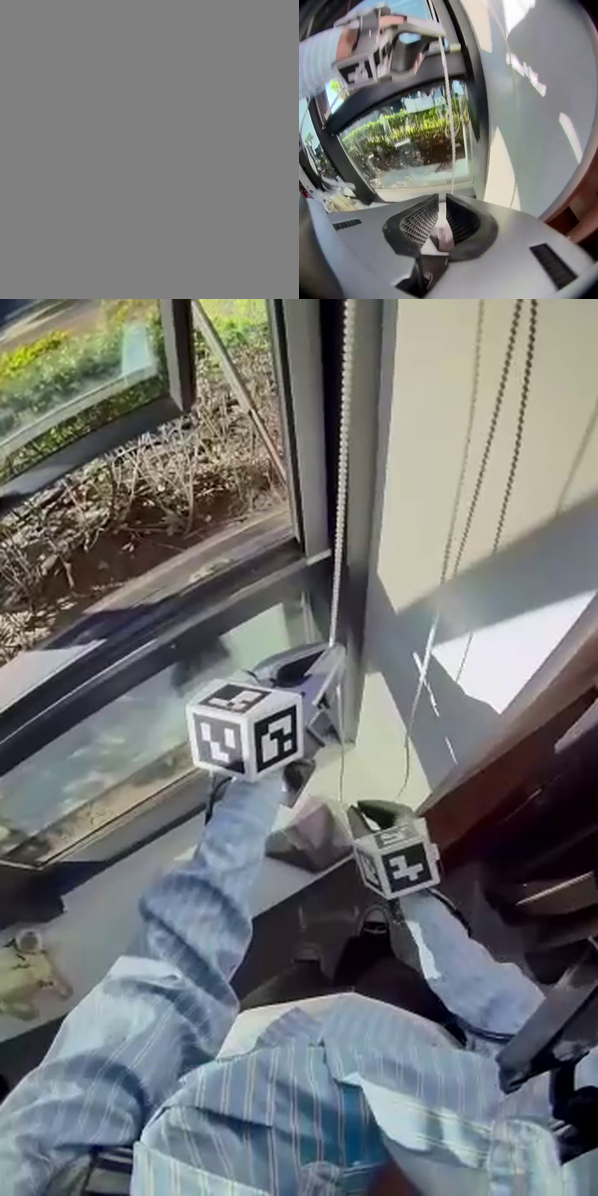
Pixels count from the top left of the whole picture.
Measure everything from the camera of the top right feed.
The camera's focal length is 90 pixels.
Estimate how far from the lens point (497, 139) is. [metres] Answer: Point (497, 139) sits about 0.227m away.
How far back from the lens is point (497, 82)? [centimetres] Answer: 15.9cm, roughly.
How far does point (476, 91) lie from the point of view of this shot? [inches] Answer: The camera is 8.7in from point (476, 91).
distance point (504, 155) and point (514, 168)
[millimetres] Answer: Roughly 48mm in a straight line.
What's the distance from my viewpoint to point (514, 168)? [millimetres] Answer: I'd estimate 167mm.
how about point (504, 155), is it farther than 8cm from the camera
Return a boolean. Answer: True
